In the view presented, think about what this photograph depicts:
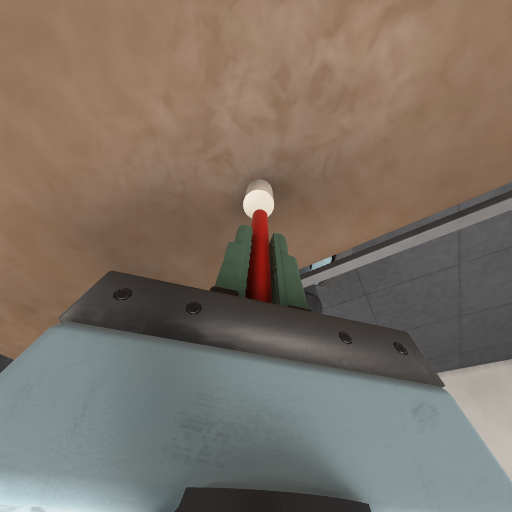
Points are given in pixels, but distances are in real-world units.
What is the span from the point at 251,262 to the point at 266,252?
1.7 centimetres

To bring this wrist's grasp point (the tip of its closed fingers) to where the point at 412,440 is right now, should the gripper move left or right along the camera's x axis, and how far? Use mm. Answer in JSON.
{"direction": "right", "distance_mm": 33}

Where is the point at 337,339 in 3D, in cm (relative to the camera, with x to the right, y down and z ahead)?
(2.7, 2.7, 6.2)

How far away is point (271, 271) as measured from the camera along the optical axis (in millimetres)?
119

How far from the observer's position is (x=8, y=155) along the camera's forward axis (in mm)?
248

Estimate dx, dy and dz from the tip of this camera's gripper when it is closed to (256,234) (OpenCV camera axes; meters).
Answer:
(-0.003, -0.004, -0.003)

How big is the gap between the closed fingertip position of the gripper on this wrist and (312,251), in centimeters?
18.4

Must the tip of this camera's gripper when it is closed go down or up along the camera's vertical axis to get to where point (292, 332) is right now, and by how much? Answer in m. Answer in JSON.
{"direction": "down", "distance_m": 0.037}

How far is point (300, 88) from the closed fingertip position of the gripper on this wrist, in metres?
0.176

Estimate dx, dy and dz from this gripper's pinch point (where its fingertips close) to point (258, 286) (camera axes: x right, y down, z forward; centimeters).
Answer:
(-0.2, 2.8, -5.4)

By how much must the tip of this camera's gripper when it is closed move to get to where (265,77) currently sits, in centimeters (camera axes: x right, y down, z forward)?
(0.7, -17.2, 4.5)

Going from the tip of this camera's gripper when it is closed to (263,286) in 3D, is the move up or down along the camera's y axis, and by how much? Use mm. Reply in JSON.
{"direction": "down", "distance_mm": 28}

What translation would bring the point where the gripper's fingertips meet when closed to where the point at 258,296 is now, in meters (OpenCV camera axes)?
(-0.002, 0.032, -0.059)

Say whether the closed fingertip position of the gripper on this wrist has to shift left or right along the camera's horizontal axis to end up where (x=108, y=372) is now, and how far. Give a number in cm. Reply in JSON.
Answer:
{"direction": "left", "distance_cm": 3.4}

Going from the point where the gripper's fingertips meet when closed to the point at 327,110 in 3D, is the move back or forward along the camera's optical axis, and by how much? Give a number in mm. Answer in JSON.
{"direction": "forward", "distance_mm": 58}

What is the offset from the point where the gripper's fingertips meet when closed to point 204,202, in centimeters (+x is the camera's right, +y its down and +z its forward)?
(-7.7, -6.4, 12.1)

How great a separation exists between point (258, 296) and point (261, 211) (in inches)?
4.64

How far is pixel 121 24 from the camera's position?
7.09 inches

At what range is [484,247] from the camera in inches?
46.77
